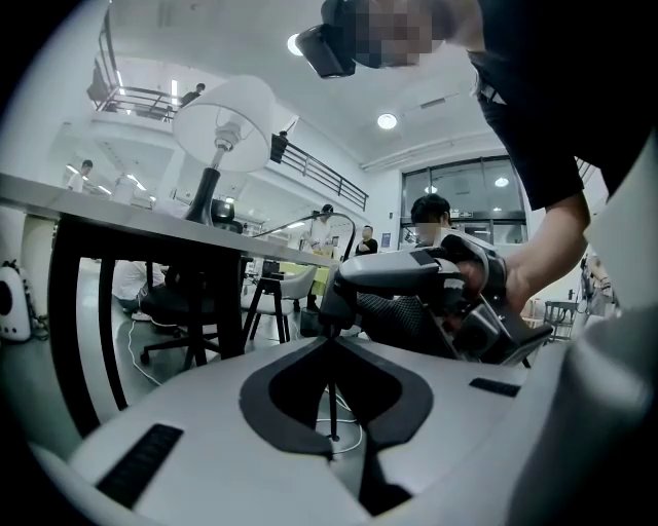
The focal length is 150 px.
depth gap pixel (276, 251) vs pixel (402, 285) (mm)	75
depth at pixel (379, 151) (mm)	4583
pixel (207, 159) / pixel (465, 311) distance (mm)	540
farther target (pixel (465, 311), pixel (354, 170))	pixel (354, 170)
